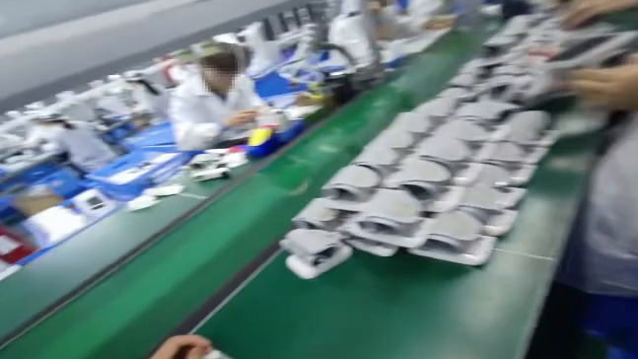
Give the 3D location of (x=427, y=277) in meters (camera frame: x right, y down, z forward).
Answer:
(0.159, 0.198, 0.485)

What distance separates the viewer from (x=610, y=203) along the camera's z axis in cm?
70.6

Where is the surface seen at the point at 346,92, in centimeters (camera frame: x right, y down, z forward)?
(9.7, -47.2, 145.1)

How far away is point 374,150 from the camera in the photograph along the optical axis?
57.6cm

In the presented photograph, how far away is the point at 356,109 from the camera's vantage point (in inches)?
57.48

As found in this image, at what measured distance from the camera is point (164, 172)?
131.6 centimetres

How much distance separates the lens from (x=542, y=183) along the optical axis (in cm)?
58.0

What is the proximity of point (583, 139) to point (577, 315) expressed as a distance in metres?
0.616

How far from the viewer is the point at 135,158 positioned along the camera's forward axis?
73.68 inches

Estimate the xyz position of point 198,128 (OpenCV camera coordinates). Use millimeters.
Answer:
(-533, -296, 1344)

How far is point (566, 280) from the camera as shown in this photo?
834 millimetres

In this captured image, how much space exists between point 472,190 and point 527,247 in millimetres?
118

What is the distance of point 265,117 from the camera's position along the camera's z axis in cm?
111.3

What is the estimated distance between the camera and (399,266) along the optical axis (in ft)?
1.591
